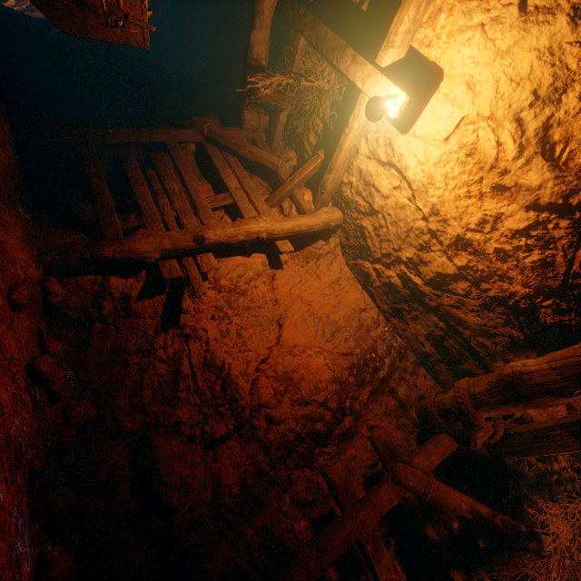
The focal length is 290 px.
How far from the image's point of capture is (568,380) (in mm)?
2324

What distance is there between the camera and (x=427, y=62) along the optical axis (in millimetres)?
3457

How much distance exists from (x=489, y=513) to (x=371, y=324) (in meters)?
2.70

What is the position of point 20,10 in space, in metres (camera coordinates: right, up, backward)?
(-6.73, 6.97, -7.23)

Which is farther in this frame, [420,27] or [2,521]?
[420,27]

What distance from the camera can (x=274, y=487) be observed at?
3.17m

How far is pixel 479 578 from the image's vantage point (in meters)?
2.90

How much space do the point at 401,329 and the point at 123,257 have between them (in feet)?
13.7

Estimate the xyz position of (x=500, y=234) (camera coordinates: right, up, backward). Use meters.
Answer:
(2.24, 0.60, -3.10)

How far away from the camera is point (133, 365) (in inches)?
140

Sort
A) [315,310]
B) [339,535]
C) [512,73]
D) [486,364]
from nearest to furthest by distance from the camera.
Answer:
[339,535] < [512,73] < [486,364] < [315,310]

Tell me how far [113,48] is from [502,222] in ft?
31.2

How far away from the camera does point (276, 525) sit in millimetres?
2969

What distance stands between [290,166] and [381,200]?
2435 mm

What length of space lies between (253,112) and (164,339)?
4.64 meters

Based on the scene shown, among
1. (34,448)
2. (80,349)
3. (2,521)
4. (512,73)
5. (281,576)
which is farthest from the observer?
(80,349)

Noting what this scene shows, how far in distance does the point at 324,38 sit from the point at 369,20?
24.9 inches

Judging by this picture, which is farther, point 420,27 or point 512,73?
point 420,27

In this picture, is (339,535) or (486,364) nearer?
(339,535)

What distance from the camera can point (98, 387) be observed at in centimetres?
332

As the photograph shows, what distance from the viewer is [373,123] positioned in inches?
167

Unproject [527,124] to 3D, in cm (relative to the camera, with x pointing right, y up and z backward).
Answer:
(226, 158, -277)

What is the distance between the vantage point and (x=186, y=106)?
22.6 feet
